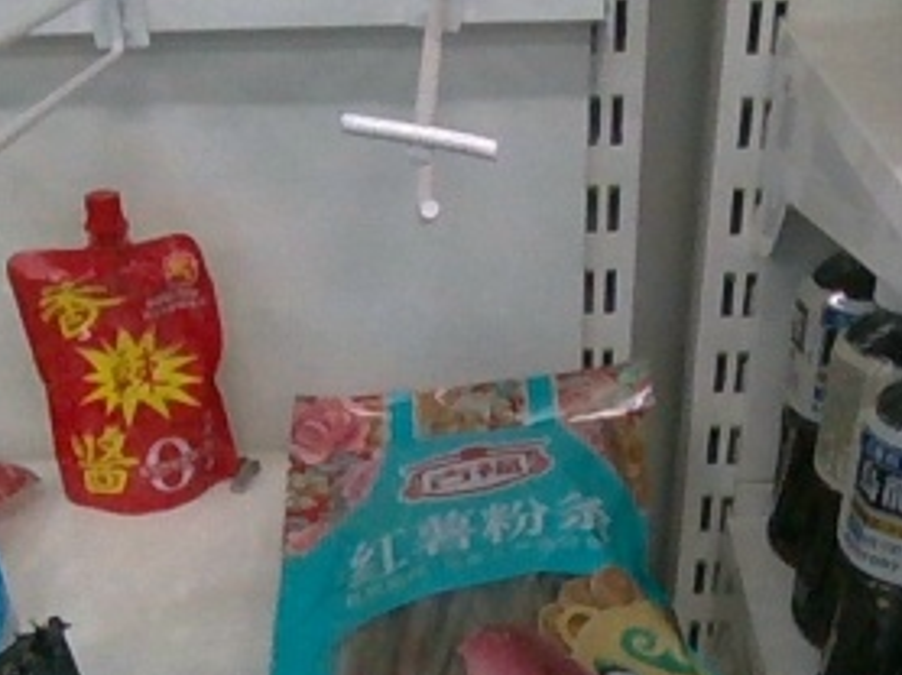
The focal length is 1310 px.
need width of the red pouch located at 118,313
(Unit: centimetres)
9.3

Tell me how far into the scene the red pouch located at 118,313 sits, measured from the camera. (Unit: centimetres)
65.4

